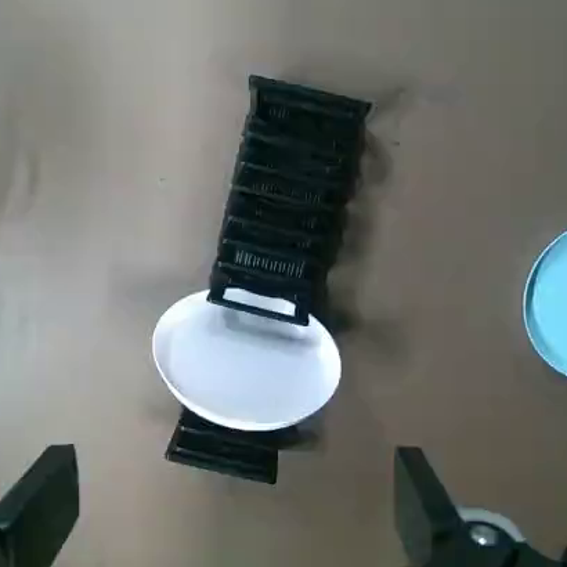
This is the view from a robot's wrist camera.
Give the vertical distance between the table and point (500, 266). 0 mm
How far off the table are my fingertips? 449 mm
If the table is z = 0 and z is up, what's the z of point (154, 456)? 0 mm
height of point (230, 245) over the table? 31 mm
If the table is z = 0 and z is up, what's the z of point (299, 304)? 41 mm
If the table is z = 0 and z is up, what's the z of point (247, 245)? 35 mm
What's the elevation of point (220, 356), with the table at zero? 80 mm
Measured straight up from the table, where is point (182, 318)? 66 mm
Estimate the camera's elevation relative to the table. 597 mm
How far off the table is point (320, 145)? 28 mm
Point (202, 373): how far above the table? 112 mm
